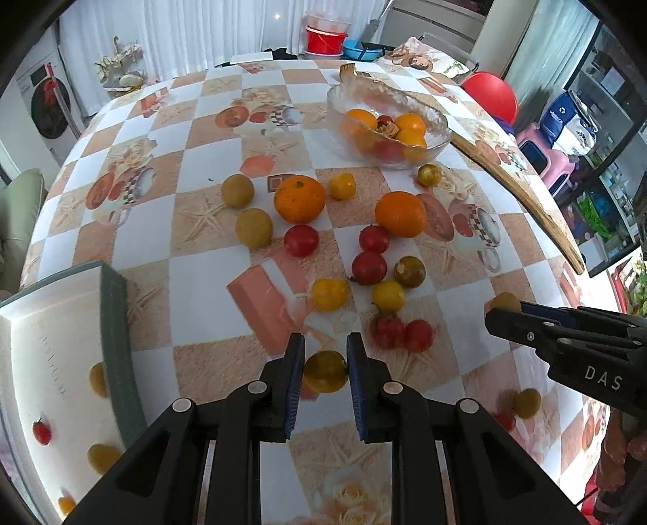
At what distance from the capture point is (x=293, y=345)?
108mm

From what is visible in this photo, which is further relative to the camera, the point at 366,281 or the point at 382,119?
the point at 382,119

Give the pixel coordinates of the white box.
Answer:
[53, 343]

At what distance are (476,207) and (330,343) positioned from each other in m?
0.202

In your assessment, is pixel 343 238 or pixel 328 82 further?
pixel 328 82

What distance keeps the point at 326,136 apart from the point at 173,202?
16.3 centimetres

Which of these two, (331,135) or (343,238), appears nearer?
(343,238)

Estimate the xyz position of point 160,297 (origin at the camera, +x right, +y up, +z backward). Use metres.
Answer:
(-0.116, -0.016, -0.147)

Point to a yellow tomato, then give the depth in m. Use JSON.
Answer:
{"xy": [326, 370], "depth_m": 0.112}

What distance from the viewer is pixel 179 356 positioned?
13.5 cm

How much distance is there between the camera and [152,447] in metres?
0.046

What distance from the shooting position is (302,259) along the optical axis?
0.566 feet

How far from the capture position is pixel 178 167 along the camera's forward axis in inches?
7.68

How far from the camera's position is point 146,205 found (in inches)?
6.89

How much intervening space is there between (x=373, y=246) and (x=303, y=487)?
167mm

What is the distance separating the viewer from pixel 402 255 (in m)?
0.184

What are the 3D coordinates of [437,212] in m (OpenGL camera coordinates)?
(0.102, 0.058, -0.207)

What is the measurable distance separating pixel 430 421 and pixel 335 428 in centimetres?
9.0

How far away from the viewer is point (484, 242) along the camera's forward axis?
0.665 feet
